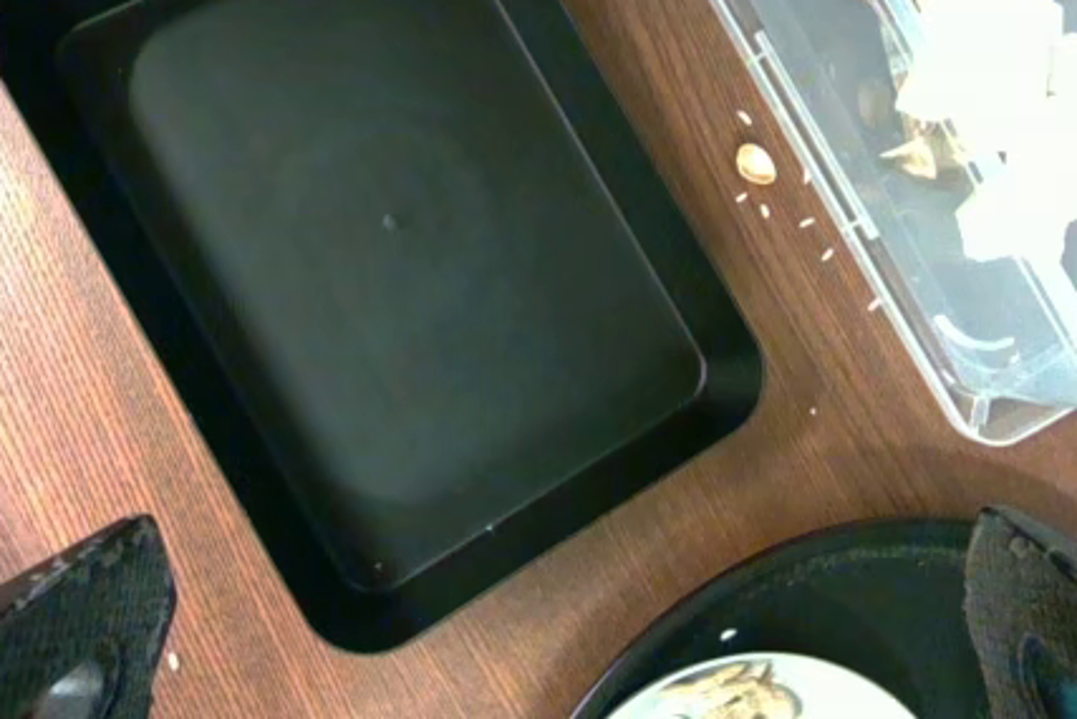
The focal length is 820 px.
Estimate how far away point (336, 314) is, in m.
0.322
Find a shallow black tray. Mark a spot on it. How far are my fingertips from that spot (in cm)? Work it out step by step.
Where the fingertips would meet: at (567, 556), depth ≈ 9.5 cm
Shallow black tray: at (412, 273), depth ≈ 33.0 cm
Ahead = object depth - fingertip depth = 33.0 - 9.5 = 23.5 cm
Right of the fingertips ≈ -6.5 cm
Down from the fingertips ≈ -3.1 cm
Total distance = √(ahead² + right² + down²) = √(23.5² + (-6.5)² + (-3.1)²) = 24.6 cm
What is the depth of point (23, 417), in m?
0.298
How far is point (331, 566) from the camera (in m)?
0.310
